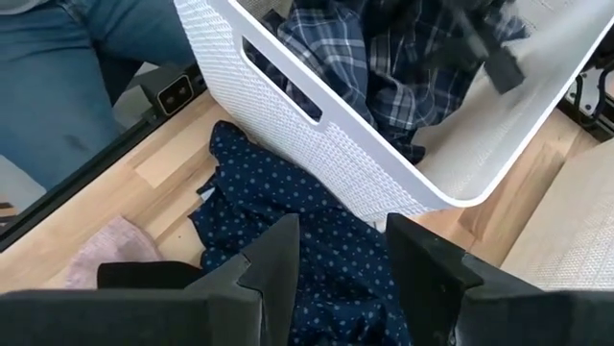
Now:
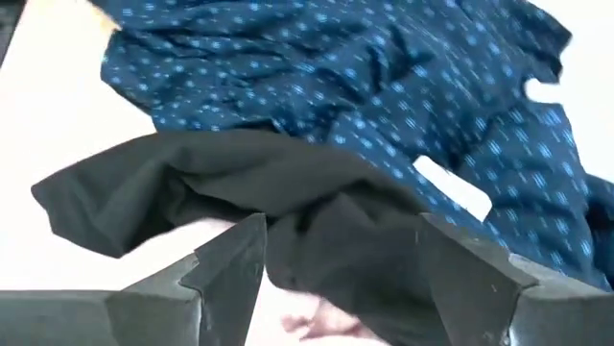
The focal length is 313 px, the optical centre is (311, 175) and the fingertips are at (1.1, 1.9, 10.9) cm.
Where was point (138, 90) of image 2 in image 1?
[205, 235]
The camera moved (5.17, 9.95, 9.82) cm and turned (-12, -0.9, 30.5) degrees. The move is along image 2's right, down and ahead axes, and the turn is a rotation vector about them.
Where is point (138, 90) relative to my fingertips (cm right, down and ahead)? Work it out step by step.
In image 1: (205, 235)
Lens distortion: small
Without the rotation = (205, 235) rotated by (12, 0.9, -30.5) degrees = (240, 214)
Disparity in y = 214 - 90 = 124 px
Pixels from centre = 214 - 175 = 39 px
Depth = (focal length * move down - pixels from centre * move ahead) / disparity = (313 * 9.95 - 39 * 9.82) / 124 = (3114.35 - 382.98) / 124 = 2731.37 / 124 = 22.0 cm
Right of the camera = (x - centre x) * depth / focal length = (138 - 311) * 22.0 / 313 = -12.2 cm
Down from the camera = (y - centre y) * depth / focal length = (90 - 175) * 22.0 / 313 = -6.0 cm
From the fingertips = (right, down, depth) - fingertips = (-12.2, -6.0, 22.0) - (1.1, 1.9, 10.9) = (-13.3, -7.9, 11.1) cm
Between the fingers? no
